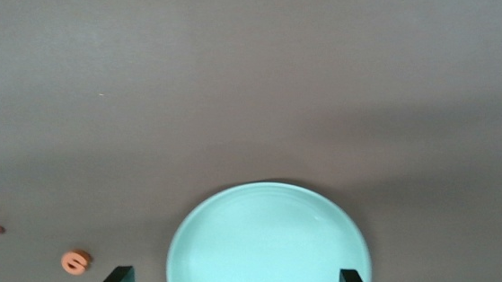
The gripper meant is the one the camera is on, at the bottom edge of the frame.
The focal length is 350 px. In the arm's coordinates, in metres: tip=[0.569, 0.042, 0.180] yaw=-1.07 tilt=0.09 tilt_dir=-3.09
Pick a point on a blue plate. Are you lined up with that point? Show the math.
Blue plate: pixel (259, 252)
Spot straight below the gripper: (256, 175)
Error right in the picture ~ 0.001 m
Error up in the picture ~ -0.081 m
Picture right, in the arm's axes = (cos(yaw), sin(yaw)) = (cos(-1.07), sin(-1.07)) = (0.480, -0.877)
Picture up, in the arm's axes = (-sin(yaw), cos(yaw)) = (0.877, 0.480)
Move = error right * picture right + error up * picture up = 0.001 * (0.480, -0.877) + (-0.081) * (0.877, 0.480) = (-0.071, -0.040) m
Target = tip + move = (0.569, 0.042) + (-0.071, -0.040) = (0.498, 0.002) m
Distance to move = sqrt((-0.071)**2 + (-0.040)**2) = 0.081 m
Lined up (within 0.02 m)? 0.081 >= 0.02, so no
